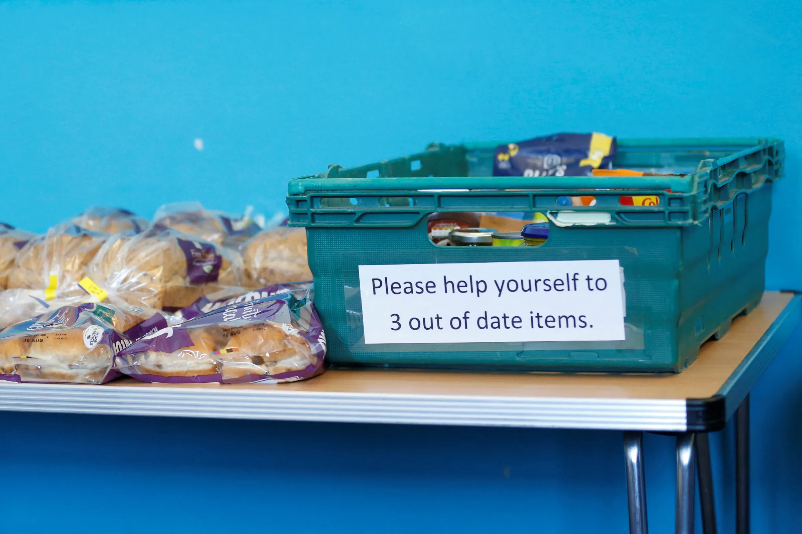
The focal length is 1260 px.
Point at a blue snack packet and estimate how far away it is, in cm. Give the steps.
Position in the image: (556, 155)
Edges: (493, 162), (615, 149)
Apparent span = √((615 − 493)² + (162 − 149)²) = 123 px
Physical span ≈ 16.0 cm
Distance = focal length × physical span / apparent span = 1260 × 16.0 / 123 = 163.9 cm
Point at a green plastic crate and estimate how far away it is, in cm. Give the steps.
Position in the image: (648, 243)
Edges: (311, 251), (764, 239)
Apparent span = √((764 − 311)² + (251 − 239)²) = 453 px
Physical span ≈ 45.9 cm
Distance = focal length × physical span / apparent span = 1260 × 45.9 / 453 = 127.7 cm
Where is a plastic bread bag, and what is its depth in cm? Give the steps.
Position in the image: (235, 345)
Edges: (116, 363), (321, 333)
Apparent span = √((321 − 116)² + (363 − 333)²) = 207 px
Physical span ≈ 21.3 cm
Distance = focal length × physical span / apparent span = 1260 × 21.3 / 207 = 129.7 cm
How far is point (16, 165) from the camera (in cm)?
197.4
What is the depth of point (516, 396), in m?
1.197
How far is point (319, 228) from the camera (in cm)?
129.2
